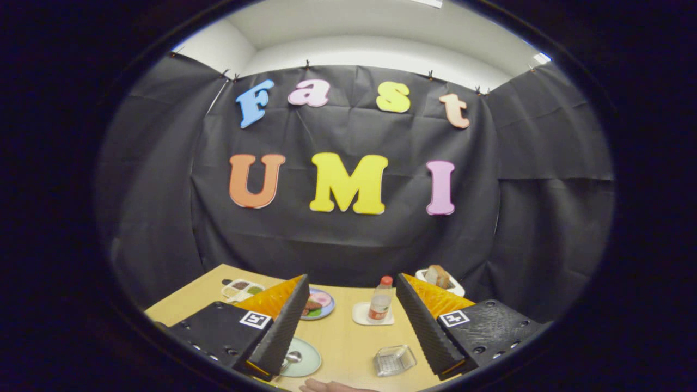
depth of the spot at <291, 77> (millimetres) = 745
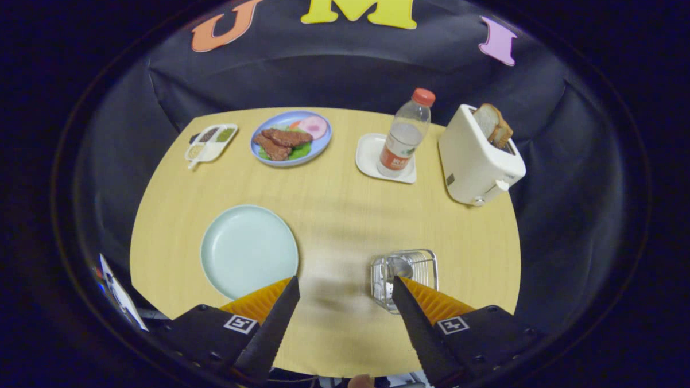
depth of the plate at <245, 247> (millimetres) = 301
